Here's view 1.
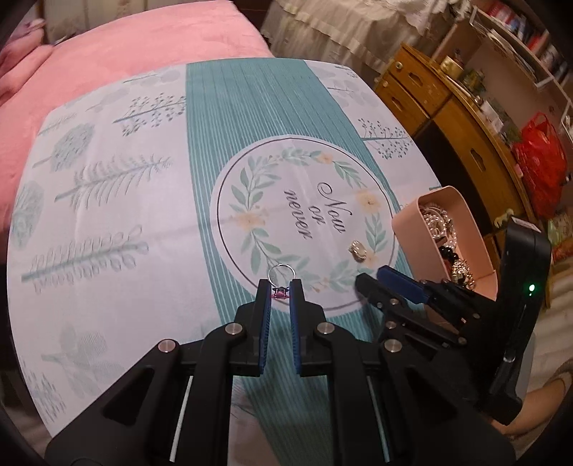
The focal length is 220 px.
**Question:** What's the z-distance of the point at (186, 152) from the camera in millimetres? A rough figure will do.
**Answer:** 214

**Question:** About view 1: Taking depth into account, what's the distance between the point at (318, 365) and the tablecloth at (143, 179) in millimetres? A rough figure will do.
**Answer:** 220

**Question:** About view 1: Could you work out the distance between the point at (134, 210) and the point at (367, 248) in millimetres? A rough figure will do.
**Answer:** 237

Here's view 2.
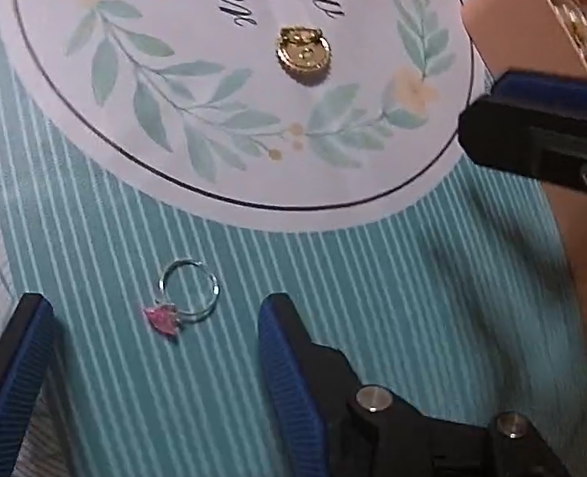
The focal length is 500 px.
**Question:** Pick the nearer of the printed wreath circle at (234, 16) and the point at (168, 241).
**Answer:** point at (168, 241)

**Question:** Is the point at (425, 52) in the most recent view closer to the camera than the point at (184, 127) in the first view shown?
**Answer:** Yes.

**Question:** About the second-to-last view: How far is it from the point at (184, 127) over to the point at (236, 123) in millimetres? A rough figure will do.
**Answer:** 63

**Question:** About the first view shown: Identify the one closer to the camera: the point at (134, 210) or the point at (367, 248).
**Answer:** point at (134, 210)

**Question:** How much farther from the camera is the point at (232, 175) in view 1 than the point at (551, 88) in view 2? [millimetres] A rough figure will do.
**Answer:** 86

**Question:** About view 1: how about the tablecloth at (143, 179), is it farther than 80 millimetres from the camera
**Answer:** Yes.

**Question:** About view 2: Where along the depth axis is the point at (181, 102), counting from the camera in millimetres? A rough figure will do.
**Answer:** 150

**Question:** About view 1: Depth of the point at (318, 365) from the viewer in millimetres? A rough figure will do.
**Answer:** 68

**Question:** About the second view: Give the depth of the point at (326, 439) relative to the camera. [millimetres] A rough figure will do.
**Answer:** 83

